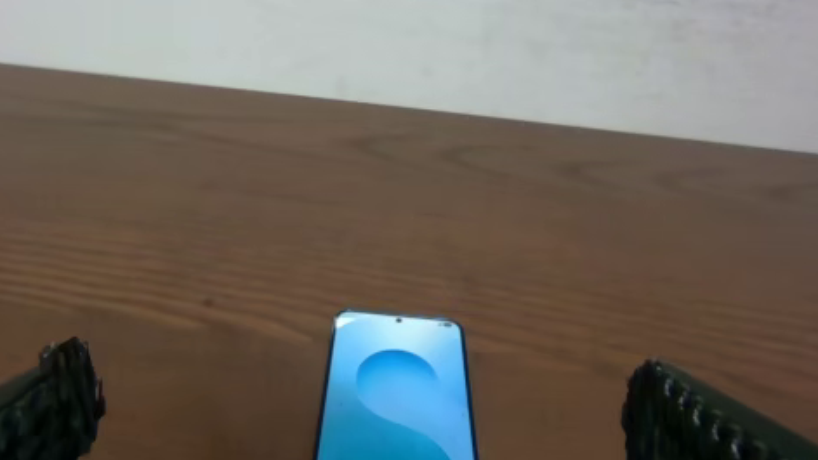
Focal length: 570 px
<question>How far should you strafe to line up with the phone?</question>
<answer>16 millimeters right</answer>
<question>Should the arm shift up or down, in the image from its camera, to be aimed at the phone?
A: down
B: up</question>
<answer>A</answer>
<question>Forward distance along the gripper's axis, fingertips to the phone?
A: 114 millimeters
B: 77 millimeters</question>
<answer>A</answer>
